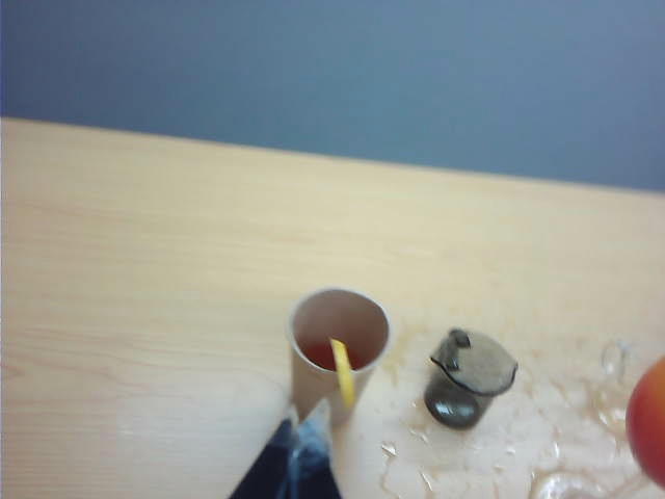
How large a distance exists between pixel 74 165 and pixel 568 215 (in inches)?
25.24

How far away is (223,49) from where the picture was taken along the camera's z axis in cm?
58.3

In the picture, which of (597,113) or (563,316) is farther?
(597,113)

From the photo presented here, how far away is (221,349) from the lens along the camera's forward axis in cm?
40.7

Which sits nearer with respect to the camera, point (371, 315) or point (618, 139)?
point (371, 315)

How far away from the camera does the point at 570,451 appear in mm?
382

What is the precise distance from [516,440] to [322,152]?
1.478 ft

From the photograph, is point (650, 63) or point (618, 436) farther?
point (650, 63)

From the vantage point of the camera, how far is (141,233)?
0.503 meters

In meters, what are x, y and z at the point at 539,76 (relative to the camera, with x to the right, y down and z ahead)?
(0.256, -0.225, 0.612)

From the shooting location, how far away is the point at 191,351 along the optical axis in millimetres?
401

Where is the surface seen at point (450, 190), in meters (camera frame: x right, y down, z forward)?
(0.151, -0.083, 0.654)

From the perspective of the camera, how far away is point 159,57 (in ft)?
1.932

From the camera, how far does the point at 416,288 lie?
1.633ft

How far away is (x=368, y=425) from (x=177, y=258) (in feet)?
0.831

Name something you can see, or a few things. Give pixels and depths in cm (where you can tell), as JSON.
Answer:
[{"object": "dark jug", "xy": [468, 376]}, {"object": "paper cup", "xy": [312, 381], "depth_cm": 31.8}, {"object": "lemon slice", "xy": [343, 372], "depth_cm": 28.3}]

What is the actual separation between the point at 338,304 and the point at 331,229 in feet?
0.671

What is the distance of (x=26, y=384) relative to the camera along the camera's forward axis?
360 millimetres
